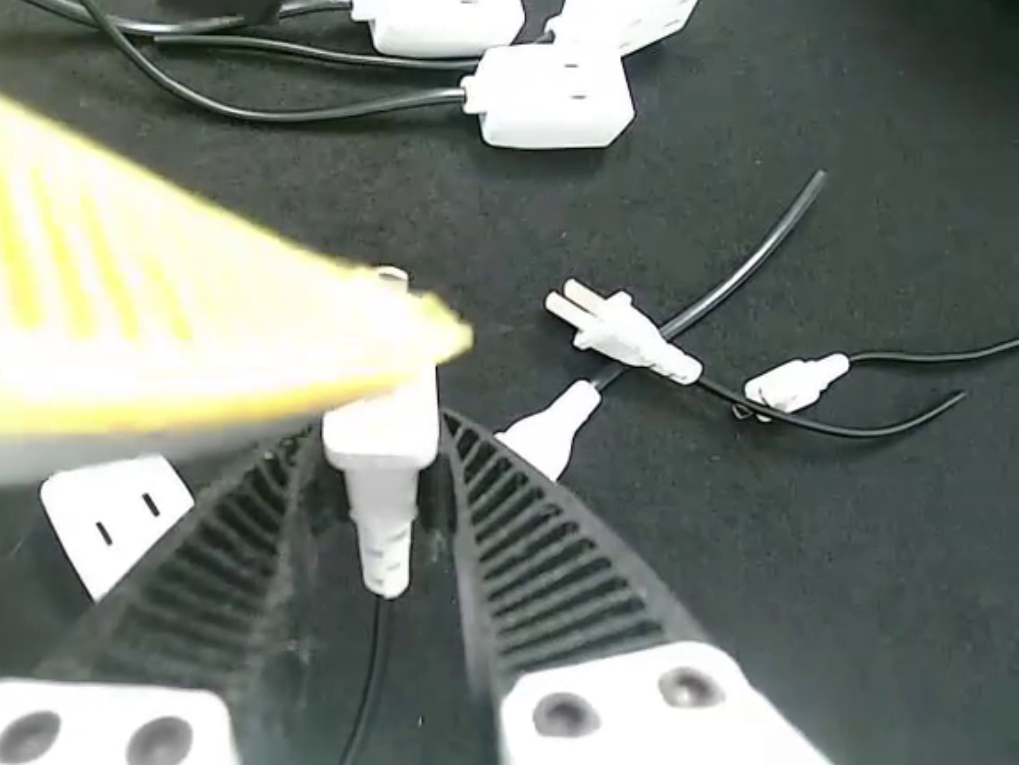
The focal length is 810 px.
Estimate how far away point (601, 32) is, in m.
0.273
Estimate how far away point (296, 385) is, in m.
0.061
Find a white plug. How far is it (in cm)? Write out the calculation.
Location: (433, 4)
Opposite edges: (353, 3), (521, 3)
Size in pixels = 521 − 353 = 168 px
True size ≈ 5.6 cm
Depth = focal length × true size ÷ size in pixels = 810 × 5.6 ÷ 168 = 27.0 cm
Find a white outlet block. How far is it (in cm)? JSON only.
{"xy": [112, 507], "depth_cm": 19.5}
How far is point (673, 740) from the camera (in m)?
0.070
